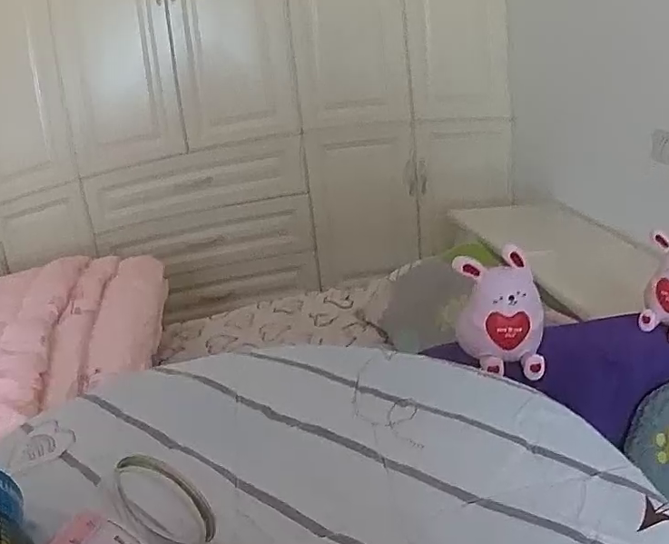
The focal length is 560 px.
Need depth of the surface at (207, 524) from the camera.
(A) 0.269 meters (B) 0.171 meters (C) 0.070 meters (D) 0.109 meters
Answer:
(A)
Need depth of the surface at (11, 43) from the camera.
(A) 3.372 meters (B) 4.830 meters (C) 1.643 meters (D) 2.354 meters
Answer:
(C)
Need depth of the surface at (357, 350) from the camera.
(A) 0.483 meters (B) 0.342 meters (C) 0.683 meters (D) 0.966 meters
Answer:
(A)
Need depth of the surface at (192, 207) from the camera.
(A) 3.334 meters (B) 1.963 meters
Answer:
(B)
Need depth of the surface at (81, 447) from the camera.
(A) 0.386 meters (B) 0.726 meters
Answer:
(A)
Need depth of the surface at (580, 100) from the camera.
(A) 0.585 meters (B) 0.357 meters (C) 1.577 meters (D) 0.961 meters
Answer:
(C)
